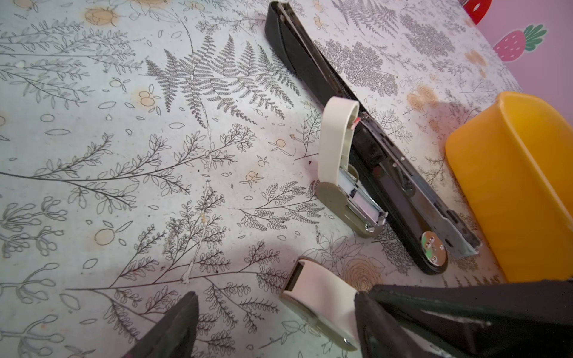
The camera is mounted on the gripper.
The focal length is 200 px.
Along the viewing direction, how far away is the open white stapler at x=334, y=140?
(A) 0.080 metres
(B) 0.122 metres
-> (B) 0.122 metres
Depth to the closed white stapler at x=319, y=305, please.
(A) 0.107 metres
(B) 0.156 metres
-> (A) 0.107 metres
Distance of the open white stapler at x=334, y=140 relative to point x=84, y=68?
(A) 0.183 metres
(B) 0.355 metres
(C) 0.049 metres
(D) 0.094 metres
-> (A) 0.183 metres
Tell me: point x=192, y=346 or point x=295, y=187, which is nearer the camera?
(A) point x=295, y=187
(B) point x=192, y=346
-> (B) point x=192, y=346
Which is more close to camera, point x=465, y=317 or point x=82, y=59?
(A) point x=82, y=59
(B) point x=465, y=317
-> (B) point x=465, y=317
